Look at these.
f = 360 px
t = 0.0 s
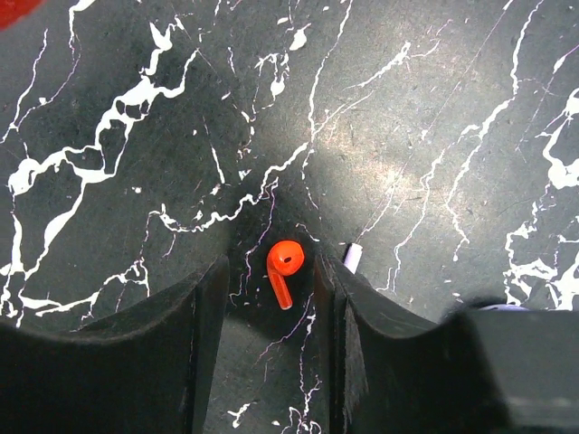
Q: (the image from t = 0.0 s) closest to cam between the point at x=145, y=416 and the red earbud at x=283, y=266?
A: The point at x=145, y=416 sits closer.
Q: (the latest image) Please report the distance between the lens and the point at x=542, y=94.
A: Around 15.4 centimeters.
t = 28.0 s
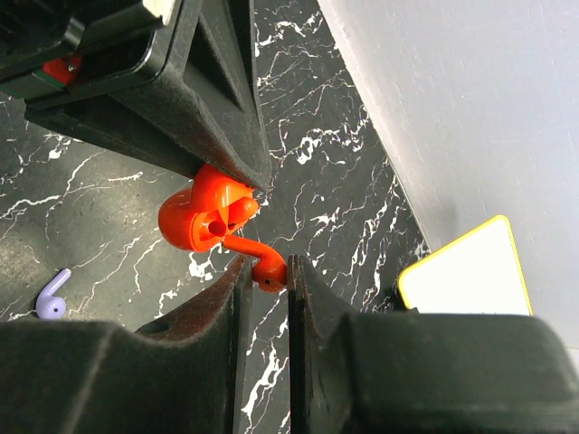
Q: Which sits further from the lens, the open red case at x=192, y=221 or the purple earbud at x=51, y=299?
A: The purple earbud, by depth.
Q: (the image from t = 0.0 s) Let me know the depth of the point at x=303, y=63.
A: Roughly 15.8 centimeters.
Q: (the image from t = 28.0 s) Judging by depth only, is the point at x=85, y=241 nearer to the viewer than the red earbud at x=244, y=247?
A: Nope
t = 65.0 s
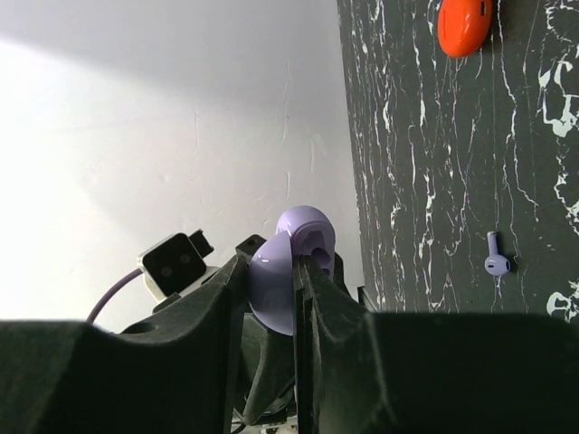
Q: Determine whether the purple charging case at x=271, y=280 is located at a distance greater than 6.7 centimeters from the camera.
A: Yep
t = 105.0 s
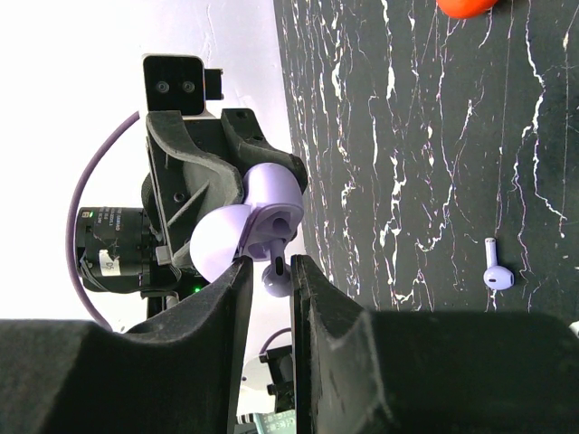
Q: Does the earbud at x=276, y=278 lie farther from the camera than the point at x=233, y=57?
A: Nope
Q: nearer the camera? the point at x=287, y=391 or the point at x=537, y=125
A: I'd say the point at x=537, y=125.
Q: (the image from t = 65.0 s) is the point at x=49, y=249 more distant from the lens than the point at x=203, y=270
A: Yep
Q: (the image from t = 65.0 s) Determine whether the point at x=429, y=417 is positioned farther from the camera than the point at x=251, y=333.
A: Nope
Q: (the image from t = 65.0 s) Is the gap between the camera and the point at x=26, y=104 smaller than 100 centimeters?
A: Yep
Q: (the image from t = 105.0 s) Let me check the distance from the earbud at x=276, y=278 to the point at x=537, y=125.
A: Somewhere around 16.0 centimeters.
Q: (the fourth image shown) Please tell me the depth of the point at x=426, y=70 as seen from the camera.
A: The depth is 26.2 centimeters.
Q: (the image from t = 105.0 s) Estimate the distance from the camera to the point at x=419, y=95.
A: The camera is 27.6 centimeters from the point at x=419, y=95.
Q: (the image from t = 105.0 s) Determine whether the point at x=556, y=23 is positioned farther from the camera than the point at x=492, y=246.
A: Nope
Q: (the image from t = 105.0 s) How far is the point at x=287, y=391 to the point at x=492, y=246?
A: It's about 34.5 centimeters.
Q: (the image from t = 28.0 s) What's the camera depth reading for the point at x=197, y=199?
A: 14.0 centimeters or so.
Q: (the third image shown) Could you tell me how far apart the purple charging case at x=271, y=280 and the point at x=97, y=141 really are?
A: Roughly 78.1 centimeters.
